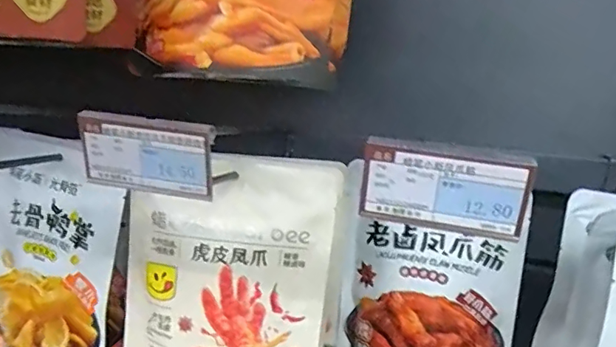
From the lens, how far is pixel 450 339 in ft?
1.465

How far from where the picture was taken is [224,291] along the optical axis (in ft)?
1.311

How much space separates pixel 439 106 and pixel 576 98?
200 mm

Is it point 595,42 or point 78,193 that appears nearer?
point 78,193

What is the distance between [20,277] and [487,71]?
625 millimetres

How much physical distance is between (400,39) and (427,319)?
0.372 meters

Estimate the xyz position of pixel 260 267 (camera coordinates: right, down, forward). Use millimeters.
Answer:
(-38, 76, 408)

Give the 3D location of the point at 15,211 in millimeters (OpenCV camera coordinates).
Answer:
(-265, 34, 456)

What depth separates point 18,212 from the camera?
1.486ft

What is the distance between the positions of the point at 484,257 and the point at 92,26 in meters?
0.364

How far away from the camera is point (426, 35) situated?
2.200 ft

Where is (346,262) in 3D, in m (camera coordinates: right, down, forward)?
(0.038, 0.087, 0.494)

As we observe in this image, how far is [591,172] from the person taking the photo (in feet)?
1.672

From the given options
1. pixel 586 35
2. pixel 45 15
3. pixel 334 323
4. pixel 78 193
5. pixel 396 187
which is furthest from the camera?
pixel 586 35

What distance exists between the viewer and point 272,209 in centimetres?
41.0

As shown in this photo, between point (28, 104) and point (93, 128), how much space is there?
0.128 meters

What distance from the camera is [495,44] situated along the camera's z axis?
70.1 cm

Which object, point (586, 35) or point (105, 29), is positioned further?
point (586, 35)

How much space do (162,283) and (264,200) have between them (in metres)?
0.107

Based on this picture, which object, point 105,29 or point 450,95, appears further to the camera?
point 450,95

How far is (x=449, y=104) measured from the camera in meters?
0.727

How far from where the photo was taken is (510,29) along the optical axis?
0.694 meters

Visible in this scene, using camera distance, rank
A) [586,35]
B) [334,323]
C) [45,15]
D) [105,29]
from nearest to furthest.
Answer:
[45,15] → [105,29] → [334,323] → [586,35]
